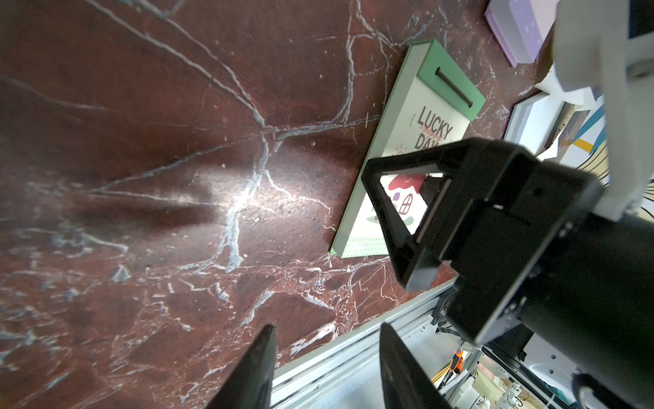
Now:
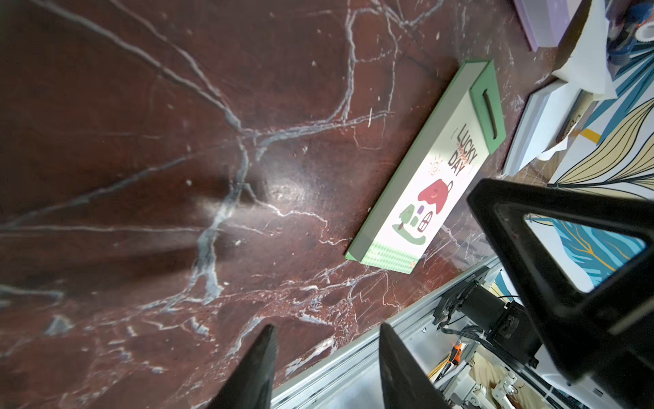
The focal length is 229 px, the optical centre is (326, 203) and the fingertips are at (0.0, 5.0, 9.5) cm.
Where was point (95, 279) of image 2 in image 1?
[150, 239]
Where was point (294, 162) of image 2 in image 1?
[304, 155]
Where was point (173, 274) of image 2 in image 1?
[206, 242]
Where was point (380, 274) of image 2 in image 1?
[378, 265]
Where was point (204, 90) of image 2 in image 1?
[239, 95]
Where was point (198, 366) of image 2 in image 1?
[218, 330]
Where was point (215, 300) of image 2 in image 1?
[235, 269]
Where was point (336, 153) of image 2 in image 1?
[338, 149]
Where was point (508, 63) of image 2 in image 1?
[490, 76]
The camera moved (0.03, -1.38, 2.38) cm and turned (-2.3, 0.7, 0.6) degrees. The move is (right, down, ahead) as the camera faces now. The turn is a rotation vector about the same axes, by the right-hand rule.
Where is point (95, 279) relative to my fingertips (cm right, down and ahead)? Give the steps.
Match in image 1: (150, 239)
Lens distortion: small
Without the rotation = (150, 239) rotated by (2.3, -0.7, -0.6) degrees = (147, 232)
Disparity in x = 147 - 95 = 52 px
Pixels from centre = 147 - 326 = -179 px
Depth = (focal length · move right - pixels from centre · move ahead) / disparity = (229 · 0.03 - (-179) · 2.38) / 52 = (6.87 - (-426.02)) / 52 = 432.89 / 52 = 8.3 cm
Right of the camera ≈ -8.4 cm
Down from the camera ≈ 2.6 cm
From the fingertips = (right, down, depth) - fingertips = (-8.4, 2.6, 8.3) - (0.0, 5.0, 9.5) = (-8.4, -2.4, -1.2) cm
If I closed now, would that point be between the fingertips? no
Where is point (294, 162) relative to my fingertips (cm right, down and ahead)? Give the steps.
Match in image 1: (304, 155)
Lens distortion: small
Without the rotation = (304, 155) rotated by (2.3, -0.7, -0.6) degrees = (300, 146)
Disparity in y = 146 - 162 = -16 px
Pixels from centre = 146 - 203 = -57 px
Depth = (focal length · move down - pixels from centre · move ahead) / disparity = (229 · (-1.38) - (-57) · 2.38) / (-16) = (-316.02 - (-135.66)) / (-16) = -180.36 / (-16) = 11.3 cm
Right of the camera = (x - centre x) · depth / focal length = (294 - 326) · 11.3 / 229 = -1.6 cm
Down from the camera = (y - centre y) · depth / focal length = (162 - 203) · 11.3 / 229 = -2.0 cm
From the fingertips = (right, down, depth) - fingertips = (-1.6, -2.0, 11.3) - (0.0, 5.0, 9.5) = (-1.6, -7.0, 1.8) cm
If I closed now, would that point be between the fingertips? no
